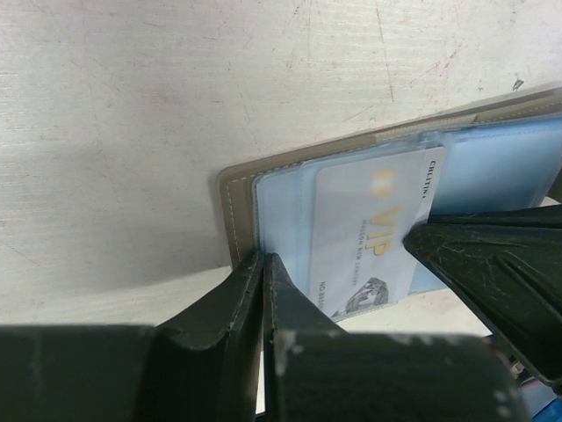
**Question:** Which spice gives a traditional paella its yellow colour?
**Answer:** Saffron.

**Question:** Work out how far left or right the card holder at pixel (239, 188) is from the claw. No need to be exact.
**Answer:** Left 7 mm.

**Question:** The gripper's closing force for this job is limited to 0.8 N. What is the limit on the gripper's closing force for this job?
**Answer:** 0.8 N.

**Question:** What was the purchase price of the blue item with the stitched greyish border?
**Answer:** Cannot be determined from the photo.

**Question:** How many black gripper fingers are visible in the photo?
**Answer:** Two.

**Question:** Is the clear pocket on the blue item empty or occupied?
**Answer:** The pocket is occupied by a card.

